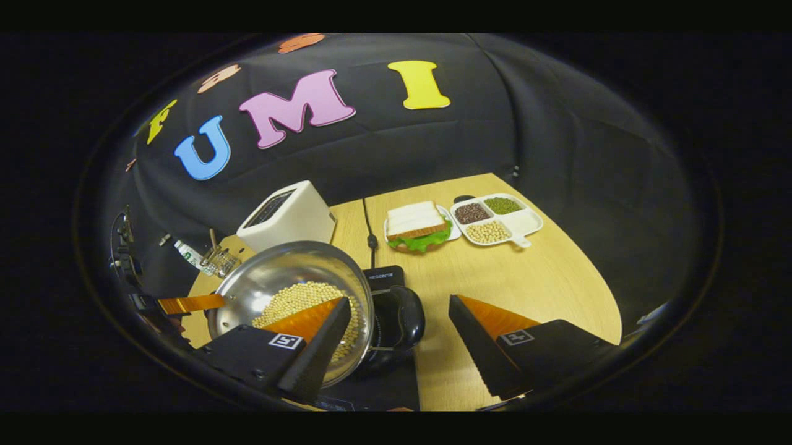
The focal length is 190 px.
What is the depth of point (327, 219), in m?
0.413
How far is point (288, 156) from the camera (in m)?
0.544
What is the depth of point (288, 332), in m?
0.080
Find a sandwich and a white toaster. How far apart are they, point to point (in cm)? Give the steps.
Sandwich: at (419, 227), depth ~ 29.5 cm
White toaster: at (292, 217), depth ~ 29.2 cm
Offset across the image ~ 22.0 cm
Depth offset = 29.5 - 29.2 = 0.3 cm
Distance = sqrt(offset across the image**2 + depth offset**2) = sqrt(22.0**2 + 0.3**2) = 22.0 cm
